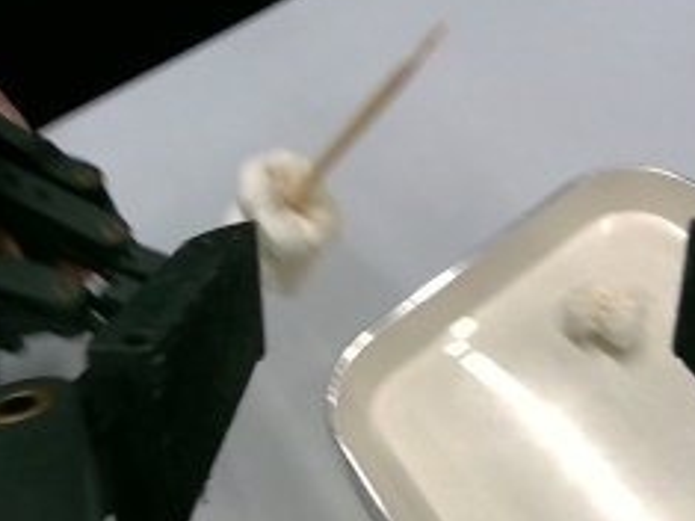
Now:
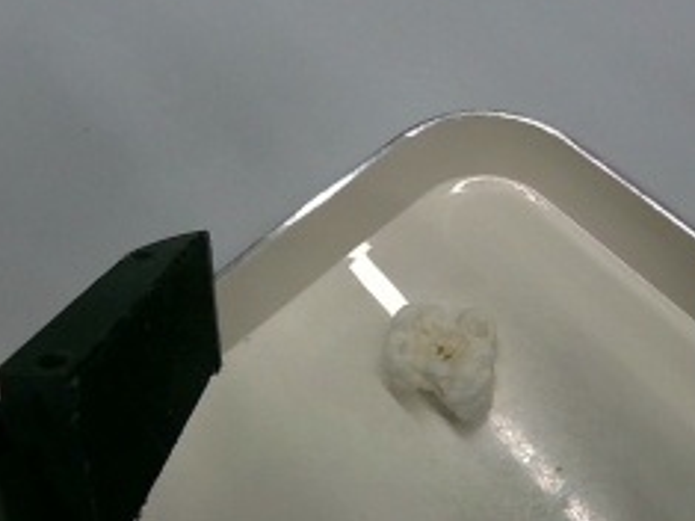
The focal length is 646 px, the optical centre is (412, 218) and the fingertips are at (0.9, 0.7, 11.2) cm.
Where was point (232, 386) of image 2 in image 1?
[460, 342]
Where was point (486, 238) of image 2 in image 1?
[632, 248]
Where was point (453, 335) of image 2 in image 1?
[612, 298]
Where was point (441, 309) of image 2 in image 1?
[603, 283]
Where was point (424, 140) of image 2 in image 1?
[583, 186]
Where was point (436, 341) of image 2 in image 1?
[599, 301]
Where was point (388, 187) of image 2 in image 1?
[562, 219]
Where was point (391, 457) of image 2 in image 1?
[572, 376]
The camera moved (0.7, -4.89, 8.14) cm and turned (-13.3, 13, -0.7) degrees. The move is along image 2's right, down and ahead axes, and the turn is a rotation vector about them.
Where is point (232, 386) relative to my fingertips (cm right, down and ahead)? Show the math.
In image 1: (460, 342)
Lens distortion: small
Corrected for the turn = (460, 342) rotated by (13.3, -13, 0.7) degrees = (312, 190)
Disparity in y = 190 - 386 = -196 px
Pixels from centre = 190 - 218 = -28 px
Depth = (focal length * move down - pixels from centre * move ahead) / disparity = (646 * (-4.89) - (-28) * 8.14) / (-196) = (-3158.94 - (-227.92)) / (-196) = -2931.02 / (-196) = 15.0 cm
Right of the camera = (x - centre x) * depth / focal length = (232 - 412) * 15.0 / 646 = -4.2 cm
Down from the camera = (y - centre y) * depth / focal length = (386 - 218) * 15.0 / 646 = 3.9 cm
Offset = (right, down, depth) - fingertips = (-4.2, 3.9, 15.0) - (0.9, 0.7, 11.2) = (-5.1, 3.2, 3.8) cm
If I closed now, would that point be between the fingertips? no
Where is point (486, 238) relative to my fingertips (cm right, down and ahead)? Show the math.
In image 1: (632, 248)
Lens distortion: small
Corrected for the turn = (632, 248) rotated by (13.3, -13, 0.7) degrees = (480, 100)
Disparity in y = 100 - 238 = -138 px
Pixels from centre = 100 - 218 = -118 px
Depth = (focal length * move down - pixels from centre * move ahead) / disparity = (646 * (-4.89) - (-118) * 8.14) / (-138) = (-3158.94 - (-960.52)) / (-138) = -2198.42 / (-138) = 15.9 cm
Right of the camera = (x - centre x) * depth / focal length = (486 - 412) * 15.9 / 646 = 1.8 cm
Down from the camera = (y - centre y) * depth / focal length = (238 - 218) * 15.9 / 646 = 0.5 cm
Offset = (right, down, depth) - fingertips = (1.8, 0.5, 15.9) - (0.9, 0.7, 11.2) = (0.9, -0.2, 4.7) cm
If I closed now, would that point be between the fingertips? no
